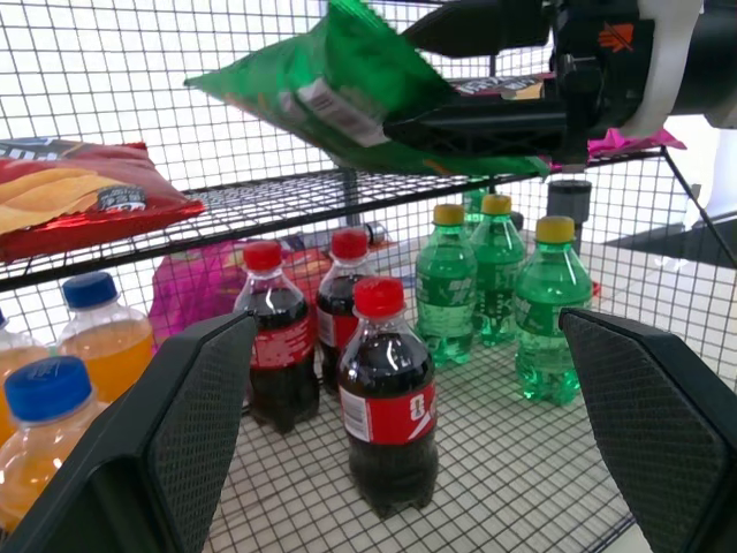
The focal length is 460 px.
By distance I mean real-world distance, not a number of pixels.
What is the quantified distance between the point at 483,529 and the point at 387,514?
60mm

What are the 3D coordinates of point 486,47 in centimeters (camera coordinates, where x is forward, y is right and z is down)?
(23.3, 6.1, -12.0)

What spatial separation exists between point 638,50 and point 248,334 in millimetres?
160

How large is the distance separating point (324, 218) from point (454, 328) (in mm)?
251

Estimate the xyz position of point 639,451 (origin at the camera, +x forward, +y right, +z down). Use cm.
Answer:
(7.5, 4.5, 2.8)

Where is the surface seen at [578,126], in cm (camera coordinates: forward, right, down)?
(16.6, 7.8, -5.7)

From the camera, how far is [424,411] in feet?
0.884

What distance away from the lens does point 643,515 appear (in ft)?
0.244

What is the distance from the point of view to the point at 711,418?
60mm

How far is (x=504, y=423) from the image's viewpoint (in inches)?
14.52

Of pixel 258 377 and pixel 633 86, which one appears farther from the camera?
pixel 258 377

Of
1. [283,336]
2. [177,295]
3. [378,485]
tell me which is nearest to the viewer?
[378,485]

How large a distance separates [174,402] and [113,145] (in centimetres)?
26.2

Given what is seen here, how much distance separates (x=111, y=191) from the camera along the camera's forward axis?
16.2 centimetres

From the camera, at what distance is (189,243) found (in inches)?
7.22

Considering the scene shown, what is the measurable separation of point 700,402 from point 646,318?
0.532 meters

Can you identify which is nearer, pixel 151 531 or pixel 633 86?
pixel 151 531

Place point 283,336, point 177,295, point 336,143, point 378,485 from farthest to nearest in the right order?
point 177,295 > point 283,336 > point 378,485 > point 336,143

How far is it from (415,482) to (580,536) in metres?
0.103

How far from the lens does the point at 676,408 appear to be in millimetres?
66

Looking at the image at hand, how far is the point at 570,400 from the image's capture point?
15.12 inches

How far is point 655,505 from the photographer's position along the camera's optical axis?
0.071 meters
